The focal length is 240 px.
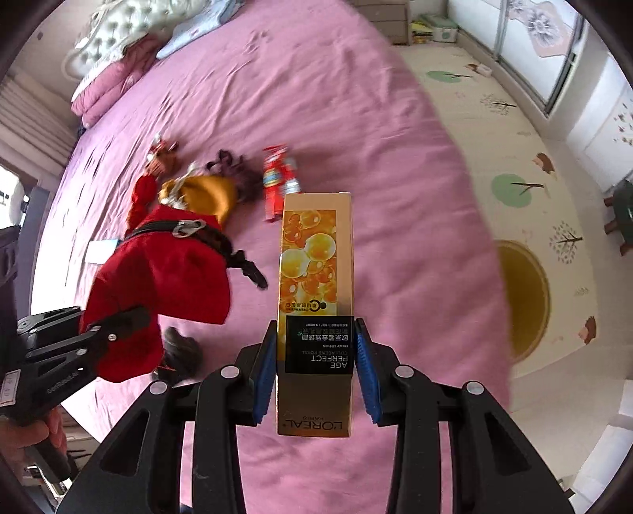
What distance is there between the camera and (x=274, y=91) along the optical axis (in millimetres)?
346

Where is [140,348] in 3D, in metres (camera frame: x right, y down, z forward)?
(-0.125, 0.059, 0.133)

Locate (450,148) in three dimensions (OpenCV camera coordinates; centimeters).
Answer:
(18.0, -15.5, 25.9)

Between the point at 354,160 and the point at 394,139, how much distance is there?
0.063m

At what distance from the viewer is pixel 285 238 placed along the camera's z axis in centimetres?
11.7

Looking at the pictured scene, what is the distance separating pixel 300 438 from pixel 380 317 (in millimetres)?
151

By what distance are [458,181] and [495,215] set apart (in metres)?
0.635

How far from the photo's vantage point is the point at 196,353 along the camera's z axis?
24.4 centimetres

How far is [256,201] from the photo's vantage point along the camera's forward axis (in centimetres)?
29.0

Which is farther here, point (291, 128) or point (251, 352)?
point (291, 128)

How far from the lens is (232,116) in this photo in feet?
1.164

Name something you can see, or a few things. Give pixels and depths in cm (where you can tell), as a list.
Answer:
- patterned floor mat (514, 157)
- tall gold lotion box (316, 253): 11.3 cm
- red snack wrapper (279, 182): 26.4 cm

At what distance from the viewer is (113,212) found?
1.345 ft

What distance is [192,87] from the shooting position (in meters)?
0.454

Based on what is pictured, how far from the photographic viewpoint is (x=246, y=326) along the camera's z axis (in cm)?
25.0

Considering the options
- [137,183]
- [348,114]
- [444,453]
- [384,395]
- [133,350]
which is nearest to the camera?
[384,395]

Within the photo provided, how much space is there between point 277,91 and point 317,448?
517 mm

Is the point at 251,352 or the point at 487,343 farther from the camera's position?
the point at 487,343
